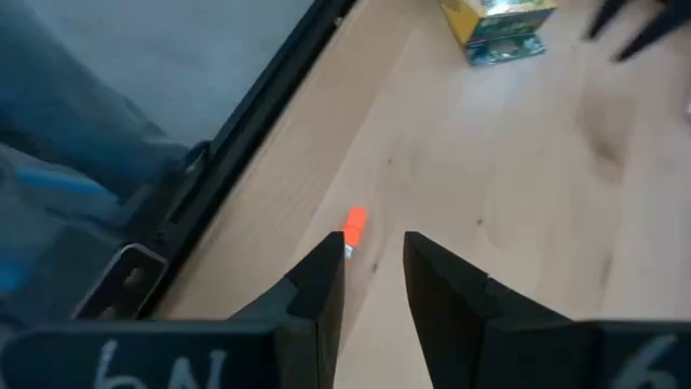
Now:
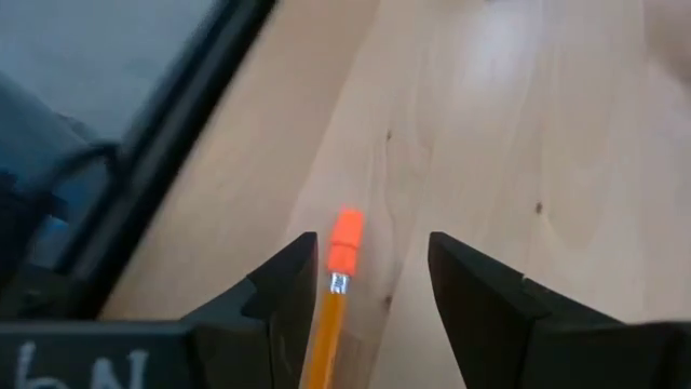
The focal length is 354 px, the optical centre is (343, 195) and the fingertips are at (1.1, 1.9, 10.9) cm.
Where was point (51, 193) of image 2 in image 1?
[183, 172]
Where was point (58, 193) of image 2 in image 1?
[182, 175]
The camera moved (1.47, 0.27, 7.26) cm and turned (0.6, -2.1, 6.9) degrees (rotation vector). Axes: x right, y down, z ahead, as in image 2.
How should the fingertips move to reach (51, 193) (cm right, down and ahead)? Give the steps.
Same point in image 1: (183, 172)
Lens distortion: small
Without the rotation = (183, 172) rotated by (-0.6, 2.1, -6.9) degrees = (197, 194)
Shift in x = 197 - 51 = 146 px
Pixels from centre = 197 - 343 = -146 px
Depth = (focal length * move right - pixels from centre * move ahead) / shift = (354 * 1.47 - (-146) * 7.26) / 146 = (520.38 - (-1059.96)) / 146 = 1580.34 / 146 = 10.8 cm
Right of the camera = (x - centre x) * depth / focal length = (51 - 343) * 10.8 / 354 = -8.9 cm
Down from the camera = (y - centre y) * depth / focal length = (193 - 195) * 10.8 / 354 = -0.1 cm
From the fingertips = (right, down, depth) - fingertips = (-8.9, -0.1, 10.8) - (1.1, 1.9, 10.9) = (-10.0, -2.0, -0.1) cm
Is that point where the fingertips would close? no
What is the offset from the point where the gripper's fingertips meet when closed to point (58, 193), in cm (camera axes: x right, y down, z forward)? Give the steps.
Same point in image 1: (182, 175)
Lens distortion: small
Without the rotation = (182, 175) rotated by (-0.6, 2.1, -6.9) degrees = (196, 197)
Shift in x = 196 - 58 = 138 px
Pixels from centre = 196 - 343 = -147 px
Depth = (focal length * move right - pixels from centre * move ahead) / shift = (354 * 1.47 - (-147) * 7.26) / 138 = (520.38 - (-1067.22)) / 138 = 1587.6 / 138 = 11.5 cm
Right of the camera = (x - centre x) * depth / focal length = (58 - 343) * 11.5 / 354 = -9.3 cm
Down from the camera = (y - centre y) * depth / focal length = (193 - 195) * 11.5 / 354 = -0.1 cm
From the fingertips = (right, down, depth) - fingertips = (-9.3, -0.1, 11.5) - (1.1, 1.9, 10.9) = (-10.4, -2.0, 0.6) cm
Is that point where the fingertips would close? no
